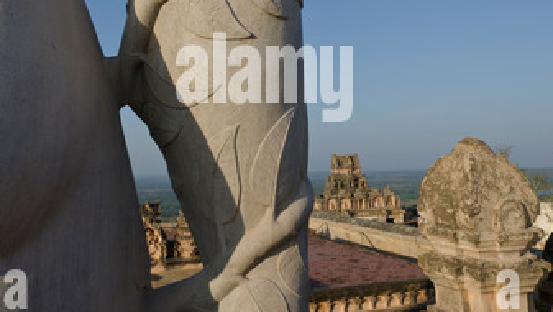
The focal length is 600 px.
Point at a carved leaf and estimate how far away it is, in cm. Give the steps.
Position in the image: (279, 161)
Edge pixels: (265, 206), (296, 107)
Size in the image = √((296 - 265)² + (206 - 107)²) = 104 px
Actual size ≈ 68.0 cm
Depth = focal length · actual size / size in the image = 600 · 68.0 / 104 = 392.3 cm
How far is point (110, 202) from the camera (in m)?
3.85
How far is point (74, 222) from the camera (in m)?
3.72
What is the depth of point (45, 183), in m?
3.61
